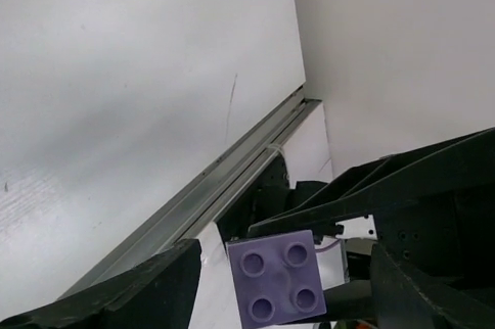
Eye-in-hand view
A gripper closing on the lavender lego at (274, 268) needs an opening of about 3.4 cm.
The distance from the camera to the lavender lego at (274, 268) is 15.8 cm.
